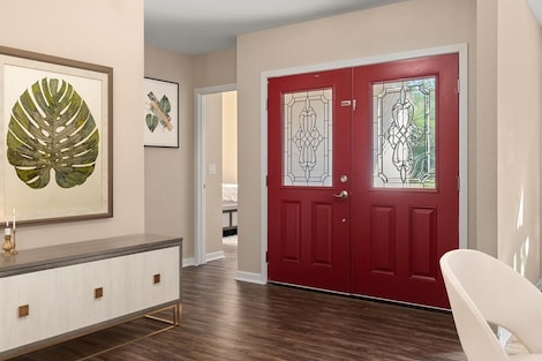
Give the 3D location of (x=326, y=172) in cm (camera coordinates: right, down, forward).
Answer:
(51, -7, 452)

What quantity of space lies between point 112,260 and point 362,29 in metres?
2.77

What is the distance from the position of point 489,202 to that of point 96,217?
8.85 feet

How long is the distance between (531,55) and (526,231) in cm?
151

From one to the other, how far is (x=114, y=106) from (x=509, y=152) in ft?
9.50

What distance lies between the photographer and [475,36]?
3728 mm

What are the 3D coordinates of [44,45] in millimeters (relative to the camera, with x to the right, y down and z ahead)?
(-1490, -888, 3248)

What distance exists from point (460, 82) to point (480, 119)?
648mm

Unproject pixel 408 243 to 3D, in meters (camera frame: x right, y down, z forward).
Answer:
(1.13, 0.52, 4.07)

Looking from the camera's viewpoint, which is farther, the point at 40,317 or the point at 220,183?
the point at 220,183

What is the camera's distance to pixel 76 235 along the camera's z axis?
11.4 ft

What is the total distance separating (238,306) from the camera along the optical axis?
4130 mm

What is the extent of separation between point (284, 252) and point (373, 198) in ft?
3.51

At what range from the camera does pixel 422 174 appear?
13.2 feet

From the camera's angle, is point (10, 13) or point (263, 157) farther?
point (263, 157)

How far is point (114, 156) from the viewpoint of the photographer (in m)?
3.72

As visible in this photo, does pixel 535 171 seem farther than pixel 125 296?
Yes

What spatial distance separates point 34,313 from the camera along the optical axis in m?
2.72

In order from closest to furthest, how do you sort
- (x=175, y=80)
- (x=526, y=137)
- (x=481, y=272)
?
(x=481, y=272) → (x=526, y=137) → (x=175, y=80)

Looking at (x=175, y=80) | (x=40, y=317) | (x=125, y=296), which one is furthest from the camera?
(x=175, y=80)

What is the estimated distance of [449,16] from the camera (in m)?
3.82

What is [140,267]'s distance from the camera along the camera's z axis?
335 centimetres

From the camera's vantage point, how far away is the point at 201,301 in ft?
14.0
